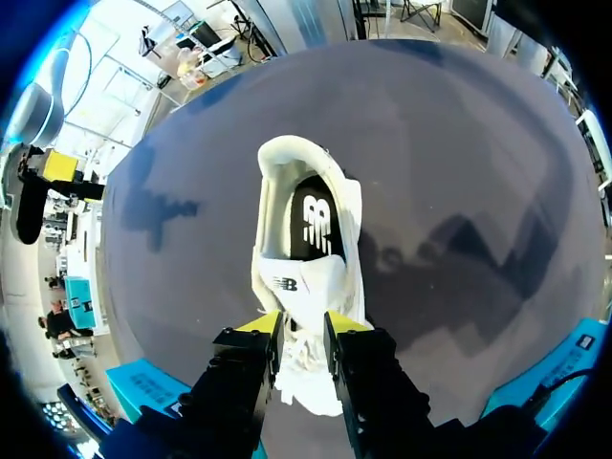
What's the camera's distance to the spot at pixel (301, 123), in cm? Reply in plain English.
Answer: From where the picture was taken, the spot at pixel (301, 123) is about 25.5cm away.
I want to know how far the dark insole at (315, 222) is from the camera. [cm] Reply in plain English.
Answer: By my estimate, the dark insole at (315, 222) is 18.7cm from the camera.
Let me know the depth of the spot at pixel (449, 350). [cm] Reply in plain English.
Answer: From the viewpoint of this photo, the spot at pixel (449, 350) is 17.1cm away.
